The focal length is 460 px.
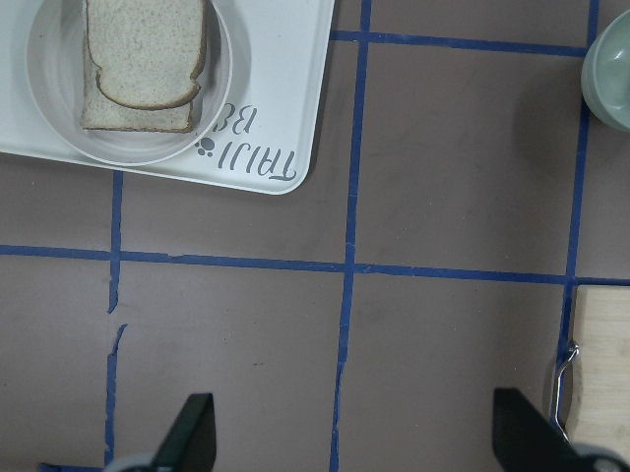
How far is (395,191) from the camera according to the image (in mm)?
478

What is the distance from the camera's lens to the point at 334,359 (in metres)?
0.49

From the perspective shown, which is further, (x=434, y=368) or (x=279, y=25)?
(x=434, y=368)

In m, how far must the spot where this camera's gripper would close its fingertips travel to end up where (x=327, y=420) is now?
0.36

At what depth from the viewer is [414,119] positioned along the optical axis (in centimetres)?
47.3

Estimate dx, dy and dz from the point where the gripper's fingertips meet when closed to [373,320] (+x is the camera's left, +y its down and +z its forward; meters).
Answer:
(-0.048, 0.032, 0.328)

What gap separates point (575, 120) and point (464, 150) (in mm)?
120

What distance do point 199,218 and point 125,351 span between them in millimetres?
161

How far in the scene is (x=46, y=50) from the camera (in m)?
0.46

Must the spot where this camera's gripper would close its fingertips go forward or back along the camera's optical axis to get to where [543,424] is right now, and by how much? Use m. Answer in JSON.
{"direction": "back", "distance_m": 0.040}

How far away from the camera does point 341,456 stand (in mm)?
499

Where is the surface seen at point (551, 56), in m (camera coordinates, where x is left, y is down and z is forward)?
(-0.242, -0.185, 0.470)

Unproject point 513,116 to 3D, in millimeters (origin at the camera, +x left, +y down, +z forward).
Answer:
(-203, -124, 474)

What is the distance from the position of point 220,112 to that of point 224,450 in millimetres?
359

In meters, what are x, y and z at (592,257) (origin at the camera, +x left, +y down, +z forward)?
(-0.293, 0.023, 0.487)

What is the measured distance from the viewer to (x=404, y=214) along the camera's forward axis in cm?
48.0

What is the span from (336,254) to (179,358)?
20.0 cm

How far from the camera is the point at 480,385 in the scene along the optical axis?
0.49 m

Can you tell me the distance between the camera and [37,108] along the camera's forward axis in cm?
45.0

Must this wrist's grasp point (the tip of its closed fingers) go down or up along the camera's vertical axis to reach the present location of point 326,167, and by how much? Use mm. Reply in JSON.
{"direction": "up", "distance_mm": 129}

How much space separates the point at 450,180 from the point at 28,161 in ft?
1.44

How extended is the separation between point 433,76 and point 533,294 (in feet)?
0.83

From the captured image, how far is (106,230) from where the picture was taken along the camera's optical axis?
0.47 m
